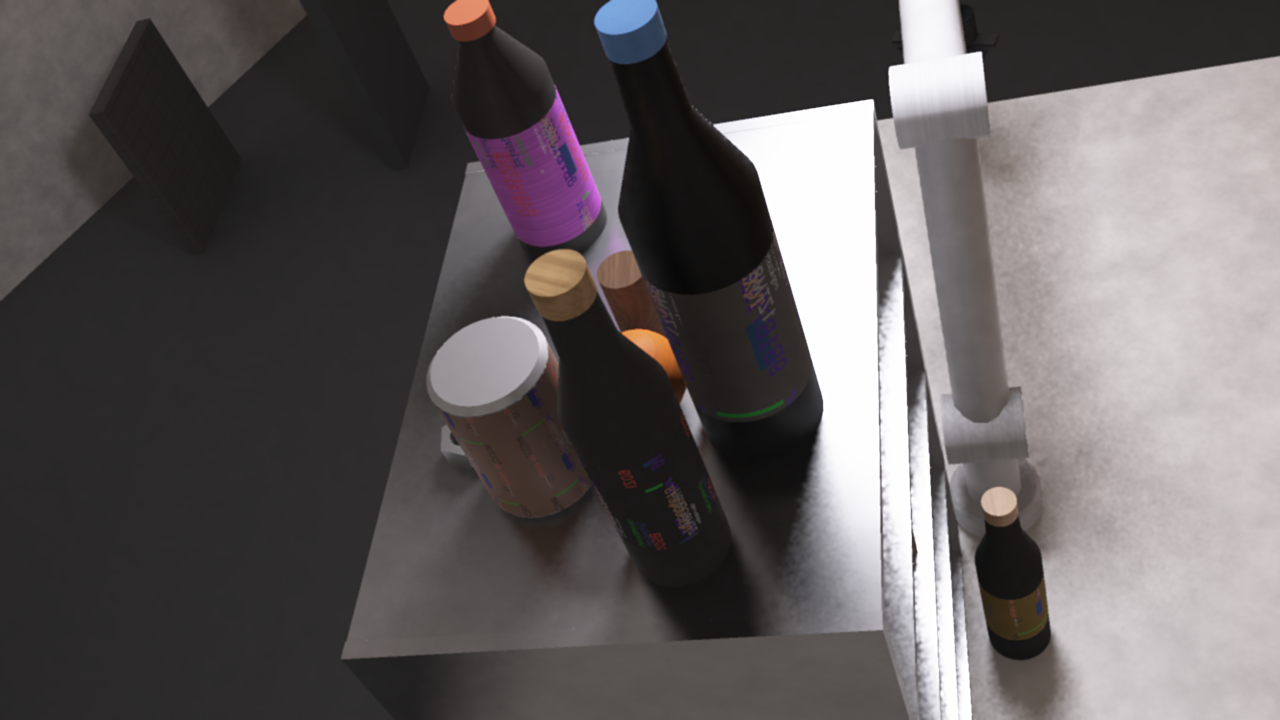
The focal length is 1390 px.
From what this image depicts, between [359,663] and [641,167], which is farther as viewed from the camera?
[359,663]

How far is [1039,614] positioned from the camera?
1.307 m

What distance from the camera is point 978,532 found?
4.750 feet

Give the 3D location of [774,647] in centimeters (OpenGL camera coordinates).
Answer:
(7.4, -15.8, -76.6)

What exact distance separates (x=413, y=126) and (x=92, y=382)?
0.970 metres

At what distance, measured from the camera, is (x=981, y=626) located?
54.80 inches

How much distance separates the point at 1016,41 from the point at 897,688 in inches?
100.01

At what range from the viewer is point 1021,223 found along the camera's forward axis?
5.659ft

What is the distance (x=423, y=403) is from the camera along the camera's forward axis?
945 millimetres

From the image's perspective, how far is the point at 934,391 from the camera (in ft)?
5.236

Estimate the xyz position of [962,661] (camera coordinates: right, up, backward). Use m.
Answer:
(0.315, -0.294, -1.361)

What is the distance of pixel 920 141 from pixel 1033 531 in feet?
1.551

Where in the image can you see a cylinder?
[628,294]

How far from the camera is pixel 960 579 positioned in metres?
1.419

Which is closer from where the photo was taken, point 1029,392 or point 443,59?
point 1029,392

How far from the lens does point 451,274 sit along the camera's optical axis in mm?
1023

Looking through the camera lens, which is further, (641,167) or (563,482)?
(563,482)

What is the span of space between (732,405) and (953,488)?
73.1 cm
